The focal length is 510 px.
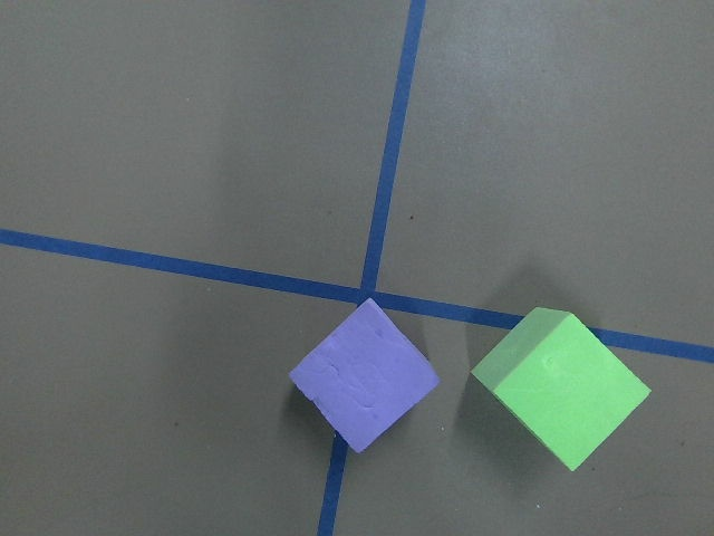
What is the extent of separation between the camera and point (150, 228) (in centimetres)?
34.4

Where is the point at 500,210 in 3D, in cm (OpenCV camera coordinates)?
(9.4, -3.7, 33.8)

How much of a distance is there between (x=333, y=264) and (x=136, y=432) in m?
0.172

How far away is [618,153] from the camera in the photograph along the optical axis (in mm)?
335

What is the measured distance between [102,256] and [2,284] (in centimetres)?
7.1

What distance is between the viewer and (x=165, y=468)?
0.340m

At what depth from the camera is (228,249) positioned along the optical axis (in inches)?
13.49

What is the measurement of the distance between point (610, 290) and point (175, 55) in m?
0.327

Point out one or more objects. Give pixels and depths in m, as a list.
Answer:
- green cube [559, 385]: 0.274 m
- purple cube [363, 374]: 0.281 m

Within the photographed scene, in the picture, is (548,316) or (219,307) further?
(219,307)

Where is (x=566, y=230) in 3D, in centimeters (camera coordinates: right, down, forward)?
(13.6, -2.3, 33.6)

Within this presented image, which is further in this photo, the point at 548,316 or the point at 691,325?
the point at 691,325

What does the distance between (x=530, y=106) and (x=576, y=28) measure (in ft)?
0.197

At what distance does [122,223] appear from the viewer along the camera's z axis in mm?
345

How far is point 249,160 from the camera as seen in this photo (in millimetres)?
344

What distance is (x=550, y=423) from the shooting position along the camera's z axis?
27.4 cm

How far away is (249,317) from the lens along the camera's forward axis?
0.341 metres
